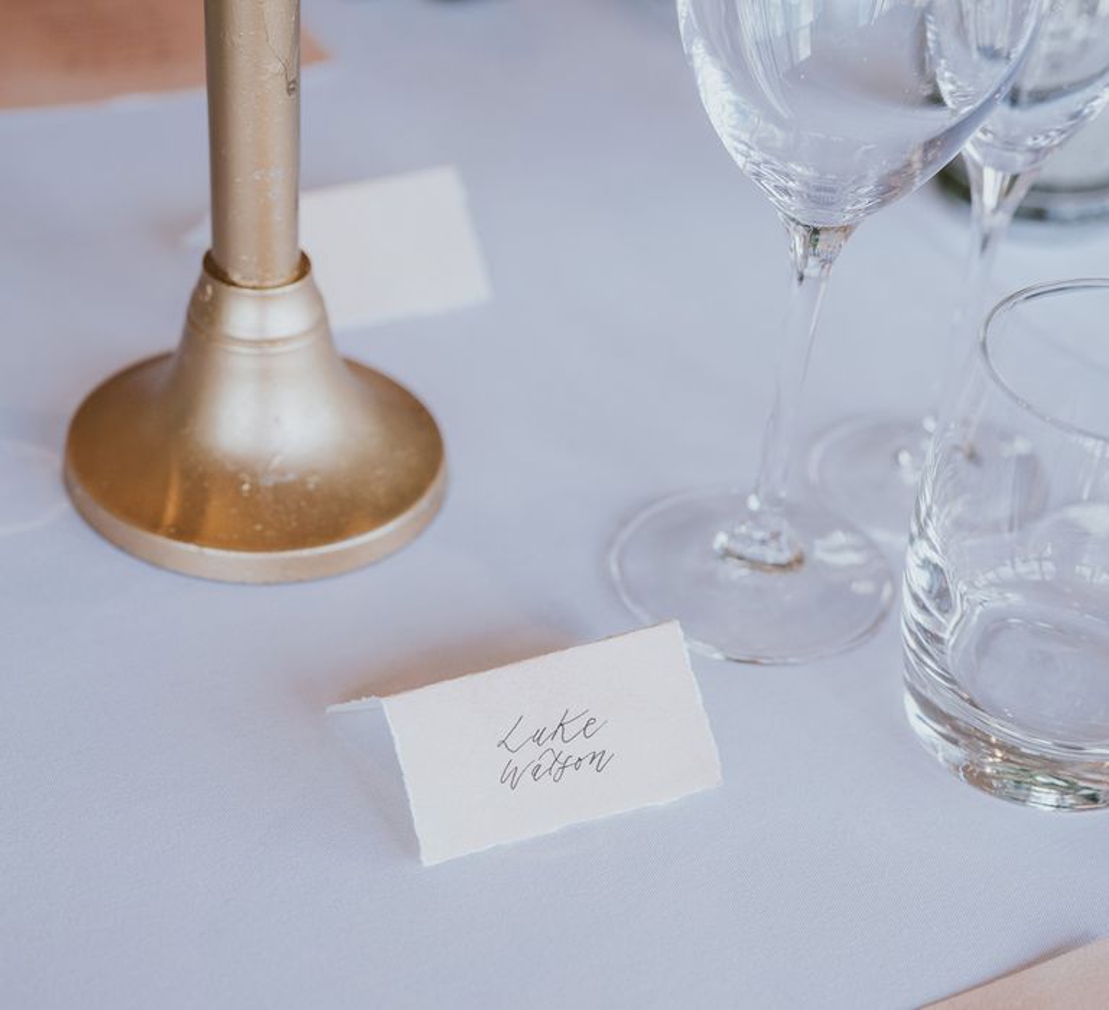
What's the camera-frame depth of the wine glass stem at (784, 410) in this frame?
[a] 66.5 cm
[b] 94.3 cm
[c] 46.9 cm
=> [a]
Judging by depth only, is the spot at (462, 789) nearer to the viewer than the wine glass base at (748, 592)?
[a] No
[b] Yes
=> [b]
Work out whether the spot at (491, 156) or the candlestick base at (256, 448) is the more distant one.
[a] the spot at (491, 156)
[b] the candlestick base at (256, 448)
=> [a]
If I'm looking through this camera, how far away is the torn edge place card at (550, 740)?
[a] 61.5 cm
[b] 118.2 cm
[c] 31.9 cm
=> [a]
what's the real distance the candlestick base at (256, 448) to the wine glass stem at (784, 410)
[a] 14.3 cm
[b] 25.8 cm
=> [a]
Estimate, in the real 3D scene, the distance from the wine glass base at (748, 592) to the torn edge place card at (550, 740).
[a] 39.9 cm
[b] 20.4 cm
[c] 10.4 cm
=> [c]
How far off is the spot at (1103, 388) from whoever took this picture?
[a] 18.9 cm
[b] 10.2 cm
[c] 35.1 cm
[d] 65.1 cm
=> [d]
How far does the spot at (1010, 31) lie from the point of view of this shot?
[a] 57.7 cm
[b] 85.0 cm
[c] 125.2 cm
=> [a]
